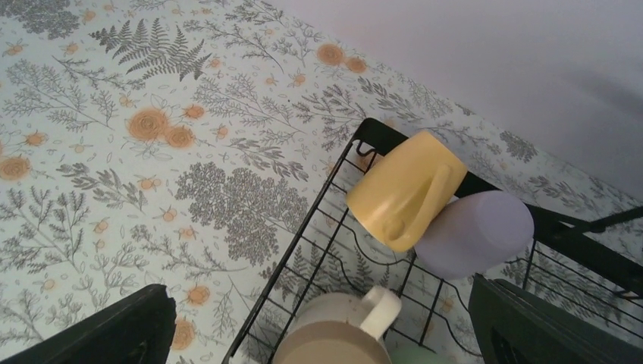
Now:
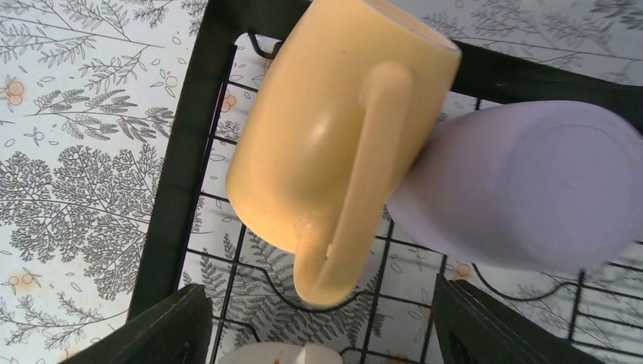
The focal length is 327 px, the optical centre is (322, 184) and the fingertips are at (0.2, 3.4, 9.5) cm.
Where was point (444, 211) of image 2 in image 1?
[451, 232]
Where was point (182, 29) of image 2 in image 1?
[319, 128]
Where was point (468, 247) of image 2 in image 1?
[459, 248]
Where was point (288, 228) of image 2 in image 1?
[379, 225]
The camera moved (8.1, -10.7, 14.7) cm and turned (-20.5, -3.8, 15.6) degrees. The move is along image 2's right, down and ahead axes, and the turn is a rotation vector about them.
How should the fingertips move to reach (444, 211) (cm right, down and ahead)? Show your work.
In image 1: (451, 232)
Lens distortion: small
Without the rotation = (451, 232) rotated by (20.5, 3.8, -15.6) degrees = (474, 72)
Parallax in y = 72 - 211 = -139 px
Pixels from centre = 72 - 184 = -112 px
Depth = (focal length * move down - pixels from centre * move ahead) / parallax = (327 * (-10.7) - (-112) * 14.7) / (-139) = (-3498.9 - (-1646.4)) / (-139) = -1852.5 / (-139) = 13.3 cm
Right of the camera = (x - centre x) * depth / focal length = (444 - 322) * 13.3 / 327 = 5.0 cm
Down from the camera = (y - centre y) * depth / focal length = (211 - 184) * 13.3 / 327 = 1.1 cm
Offset = (right, down, depth) - fingertips = (5.0, 1.1, 13.3) - (0.2, 3.4, 9.5) = (4.8, -2.3, 3.8) cm
Between the fingers? no
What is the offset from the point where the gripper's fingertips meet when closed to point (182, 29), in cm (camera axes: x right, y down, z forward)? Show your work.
In image 1: (319, 128)
Lens distortion: small
Without the rotation = (319, 128) rotated by (20.5, 3.8, -15.6) degrees = (307, -5)
Parallax in x = 307 - 182 = 125 px
Pixels from centre = 307 - 322 = -15 px
Depth = (focal length * move right - pixels from centre * move ahead) / parallax = (327 * 8.1 - (-15) * 14.7) / 125 = (2648.7 - (-220.5)) / 125 = 2869.2 / 125 = 23.0 cm
Right of the camera ~ -10.0 cm
Down from the camera ~ -11.1 cm
Offset = (right, down, depth) - fingertips = (-10.0, -11.1, 23.0) - (0.2, 3.4, 9.5) = (-10.2, -14.5, 13.5) cm
Between the fingers? no
